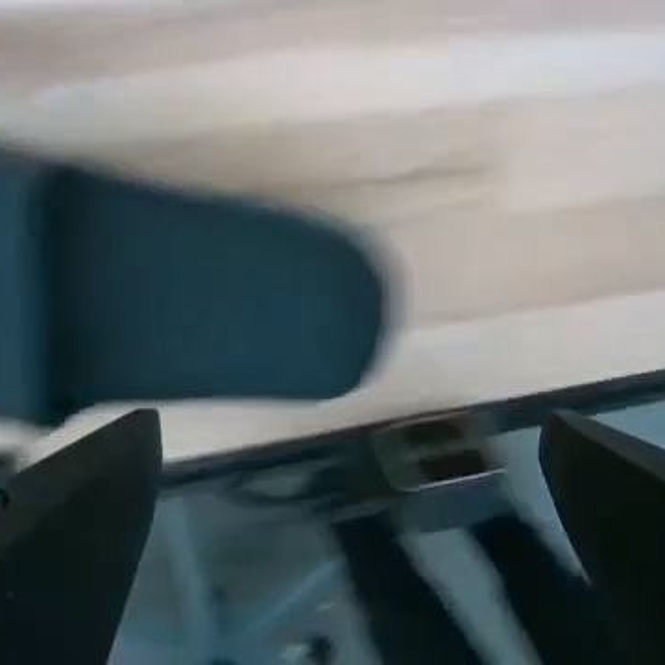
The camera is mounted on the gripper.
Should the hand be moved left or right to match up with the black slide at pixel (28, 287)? left
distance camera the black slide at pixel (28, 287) 18.1 centimeters
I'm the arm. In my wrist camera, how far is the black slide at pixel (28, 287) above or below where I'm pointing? up: 0.8 centimeters
